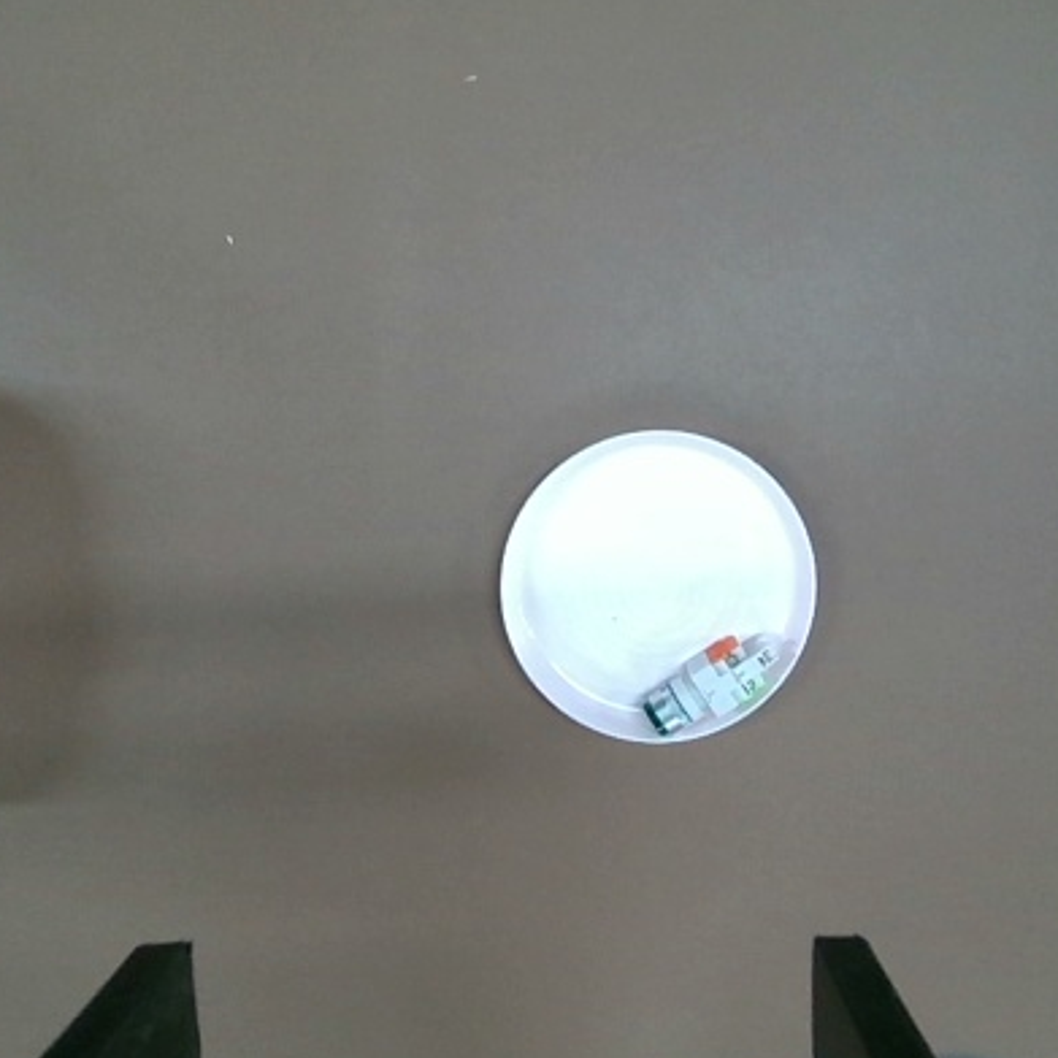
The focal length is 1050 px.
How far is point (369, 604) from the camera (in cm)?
63.6
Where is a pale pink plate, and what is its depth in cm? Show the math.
Position in the image: (637, 534)
Edge pixels: (518, 657), (799, 516)
Size in the image = sqrt((799 - 518)^2 + (657 - 516)^2) = 314 px
Actual size: about 18.5 cm
Depth = focal length * actual size / size in the image = 1050 * 18.5 / 314 = 61.9 cm
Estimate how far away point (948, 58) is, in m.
0.588
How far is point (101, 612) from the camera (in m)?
0.640
